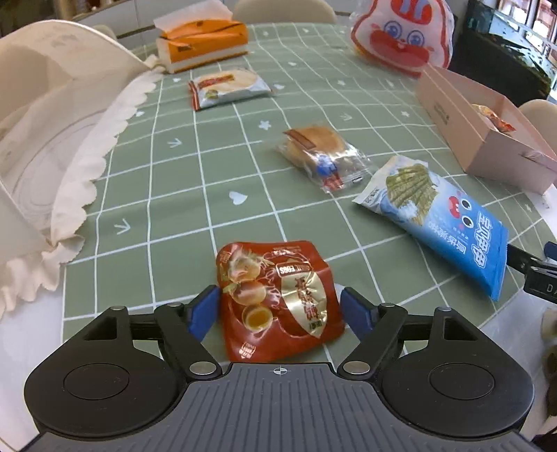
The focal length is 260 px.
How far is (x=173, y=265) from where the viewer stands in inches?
6.79

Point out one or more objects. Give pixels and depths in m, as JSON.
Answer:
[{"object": "red snack packet", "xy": [276, 300], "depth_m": 0.125}, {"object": "green checked tablecloth", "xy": [173, 194], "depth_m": 0.211}]

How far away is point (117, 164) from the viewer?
0.233 meters

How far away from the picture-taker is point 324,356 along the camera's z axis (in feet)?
0.463

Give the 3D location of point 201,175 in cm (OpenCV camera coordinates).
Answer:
(-7.0, -5.0, 22.4)

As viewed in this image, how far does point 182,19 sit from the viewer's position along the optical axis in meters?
0.324

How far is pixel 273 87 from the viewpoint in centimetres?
32.9

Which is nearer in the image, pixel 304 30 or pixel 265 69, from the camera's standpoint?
pixel 265 69

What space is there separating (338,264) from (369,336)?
10.3cm

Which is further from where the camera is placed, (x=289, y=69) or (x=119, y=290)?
(x=289, y=69)

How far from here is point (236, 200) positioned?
0.682 feet

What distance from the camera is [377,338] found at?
2.91 inches

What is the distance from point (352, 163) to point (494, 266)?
157 millimetres

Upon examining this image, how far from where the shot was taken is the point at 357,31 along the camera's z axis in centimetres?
38.3

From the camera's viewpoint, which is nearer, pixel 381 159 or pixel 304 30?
pixel 381 159

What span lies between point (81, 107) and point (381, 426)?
547 millimetres

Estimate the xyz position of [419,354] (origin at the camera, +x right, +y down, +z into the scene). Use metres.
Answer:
(0.040, 0.036, 0.060)

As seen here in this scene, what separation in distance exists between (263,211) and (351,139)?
0.449ft
